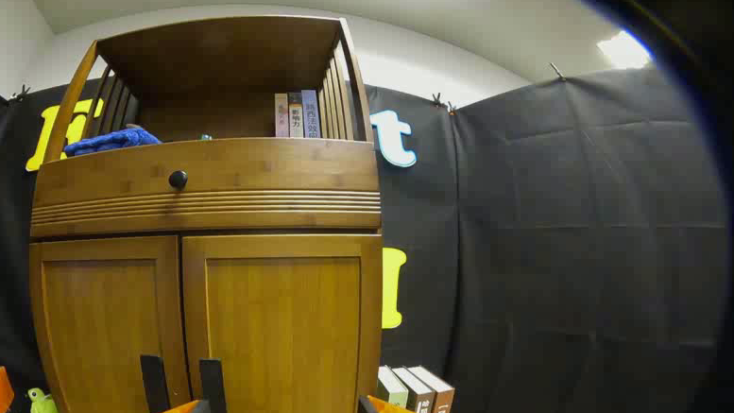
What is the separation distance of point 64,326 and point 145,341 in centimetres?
15.7

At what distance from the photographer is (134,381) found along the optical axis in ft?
0.869

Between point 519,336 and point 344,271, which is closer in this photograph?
point 344,271

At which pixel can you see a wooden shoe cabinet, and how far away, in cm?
[208,202], 36.9 cm

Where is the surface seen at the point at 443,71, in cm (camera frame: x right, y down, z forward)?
(46.3, -83.7, 146.7)

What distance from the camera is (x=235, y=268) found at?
0.358 meters

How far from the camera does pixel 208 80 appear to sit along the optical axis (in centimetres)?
73.2

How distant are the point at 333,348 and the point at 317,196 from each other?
0.792ft

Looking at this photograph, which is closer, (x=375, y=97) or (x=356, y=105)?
(x=356, y=105)

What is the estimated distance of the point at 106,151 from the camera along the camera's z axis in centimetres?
33.9

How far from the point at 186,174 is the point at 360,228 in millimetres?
258

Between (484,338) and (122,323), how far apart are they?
106.1 centimetres

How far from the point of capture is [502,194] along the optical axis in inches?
41.29

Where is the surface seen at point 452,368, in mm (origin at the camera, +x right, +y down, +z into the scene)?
(372, 660, 981)

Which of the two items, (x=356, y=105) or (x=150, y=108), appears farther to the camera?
(x=150, y=108)

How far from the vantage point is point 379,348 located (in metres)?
0.386

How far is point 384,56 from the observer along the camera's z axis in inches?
53.17

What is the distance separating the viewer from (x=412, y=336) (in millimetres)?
1051
